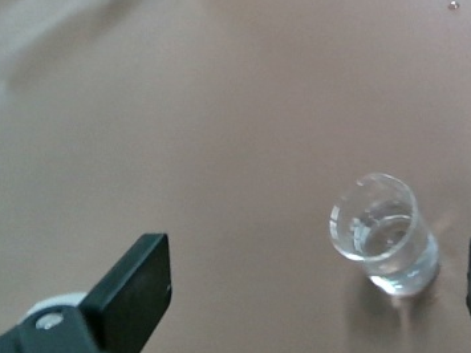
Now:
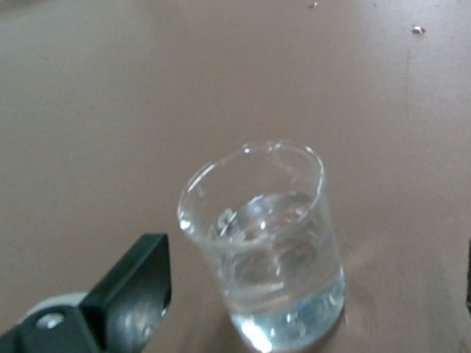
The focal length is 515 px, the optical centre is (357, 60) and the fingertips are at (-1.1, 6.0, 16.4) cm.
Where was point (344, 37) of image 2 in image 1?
[393, 21]
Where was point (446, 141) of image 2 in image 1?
out of view
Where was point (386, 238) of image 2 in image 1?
[457, 206]
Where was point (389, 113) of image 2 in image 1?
[442, 98]
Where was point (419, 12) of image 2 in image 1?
out of view
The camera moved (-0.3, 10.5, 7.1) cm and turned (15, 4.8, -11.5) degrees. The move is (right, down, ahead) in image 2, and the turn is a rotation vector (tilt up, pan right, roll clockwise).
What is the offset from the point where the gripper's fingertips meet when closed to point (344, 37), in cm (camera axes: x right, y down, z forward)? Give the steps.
In image 1: (393, 21)
Lens distortion: small
Without the rotation = (393, 21) rotated by (-15, -4.8, 11.5) degrees = (344, 160)
Parallax in y = 160 - 37 = 123 px
Pixels from centre = 160 - 60 = 100 px
Depth = (focal length * move down - pixels from centre * move ahead) / parallax = (515 * 10.5 - 100 * 7.1) / 123 = (5407.5 - 710) / 123 = 4697.5 / 123 = 38.2 cm
Right of the camera = (x - centre x) * depth / focal length = (344 - 357) * 38.2 / 515 = -1.0 cm
Down from the camera = (y - centre y) * depth / focal length = (37 - 60) * 38.2 / 515 = -1.7 cm
Offset = (right, down, depth) - fingertips = (-1.0, -1.7, 38.2) - (-1.1, 6.0, 16.4) = (0.1, -7.7, 21.8) cm
If I closed now, would that point be between the fingertips? no
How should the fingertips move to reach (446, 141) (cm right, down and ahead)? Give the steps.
In image 1: out of view, so can't triangulate
Estimated depth ≈ 26.5 cm
Right of the camera = (x - centre x) * depth / focal length = (446 - 357) * 26.5 / 515 = 4.6 cm
Down from the camera = (y - centre y) * depth / focal length = (141 - 60) * 26.5 / 515 = 4.2 cm
Offset = (right, down, depth) - fingertips = (4.6, 4.2, 26.5) - (-1.1, 6.0, 16.4) = (5.7, -1.8, 10.1) cm
If I closed now, would that point be between the fingertips? no
